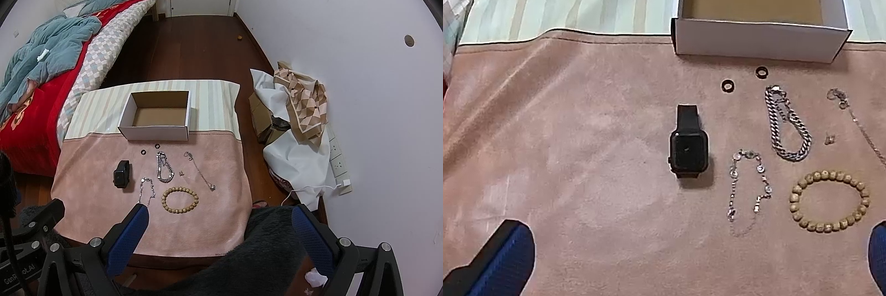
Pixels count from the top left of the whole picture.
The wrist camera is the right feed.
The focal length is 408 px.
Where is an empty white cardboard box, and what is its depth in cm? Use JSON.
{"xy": [759, 38], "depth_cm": 40.9}
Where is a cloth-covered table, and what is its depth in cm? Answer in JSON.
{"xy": [576, 184], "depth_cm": 39.0}
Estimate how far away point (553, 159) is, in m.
0.398
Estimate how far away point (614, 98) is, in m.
0.427
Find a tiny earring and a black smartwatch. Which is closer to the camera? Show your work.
Tiny earring: pixel (829, 140), depth ≈ 41.4 cm
Black smartwatch: pixel (689, 148), depth ≈ 36.0 cm
Comparison: 36.0 < 41.4
Closer: black smartwatch
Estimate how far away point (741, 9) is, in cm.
47.7
